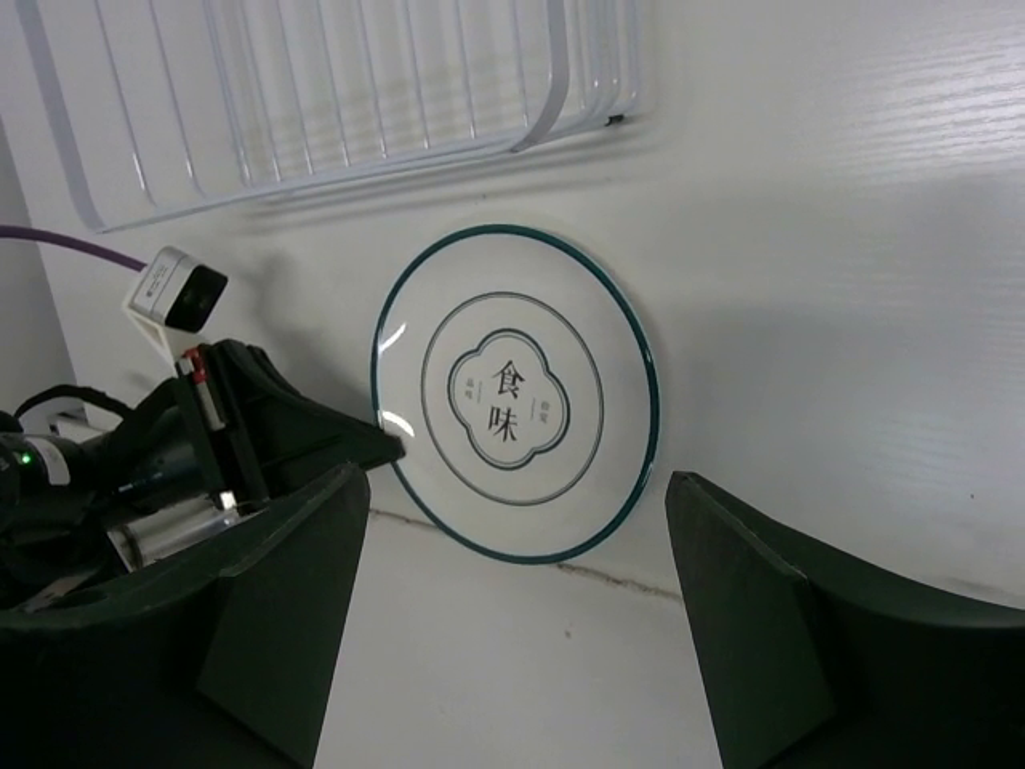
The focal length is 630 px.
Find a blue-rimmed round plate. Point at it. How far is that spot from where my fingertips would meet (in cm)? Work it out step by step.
Where the fingertips would meet: pixel (512, 483), depth ≈ 14.9 cm
Blue-rimmed round plate: pixel (514, 383), depth ≈ 34.5 cm
Ahead = object depth - fingertip depth = 34.5 - 14.9 = 19.6 cm
Right of the fingertips ≈ -0.2 cm
Down from the fingertips ≈ -2.6 cm
Straight-line distance = sqrt(ahead^2 + right^2 + down^2) = sqrt(19.6^2 + (-0.2)^2 + (-2.6)^2) = 19.8 cm
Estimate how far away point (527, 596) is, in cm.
38.2
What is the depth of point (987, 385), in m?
0.23
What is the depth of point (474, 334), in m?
0.35
